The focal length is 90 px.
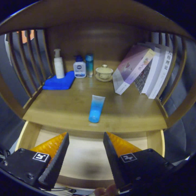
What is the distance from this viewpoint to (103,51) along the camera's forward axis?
1.204ft

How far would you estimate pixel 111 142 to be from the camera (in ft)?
0.358

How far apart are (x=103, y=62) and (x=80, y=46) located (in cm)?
15.3

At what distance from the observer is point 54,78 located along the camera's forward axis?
0.397m

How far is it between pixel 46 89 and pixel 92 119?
0.276 m

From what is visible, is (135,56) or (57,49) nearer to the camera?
(135,56)

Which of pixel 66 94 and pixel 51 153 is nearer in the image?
pixel 51 153

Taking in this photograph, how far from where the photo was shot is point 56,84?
35.5 cm

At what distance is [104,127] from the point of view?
0.231m

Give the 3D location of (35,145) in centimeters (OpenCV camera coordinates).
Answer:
(-25.7, 23.1, 24.1)

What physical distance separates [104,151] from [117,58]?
0.475 m

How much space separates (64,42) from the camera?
0.321 m

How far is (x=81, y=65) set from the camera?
0.381m

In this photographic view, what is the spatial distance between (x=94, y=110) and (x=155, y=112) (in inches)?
9.14

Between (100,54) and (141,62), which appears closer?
(141,62)

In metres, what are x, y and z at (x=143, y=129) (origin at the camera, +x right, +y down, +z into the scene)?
(0.143, 0.108, 0.224)

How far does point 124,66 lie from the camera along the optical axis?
1.126 ft
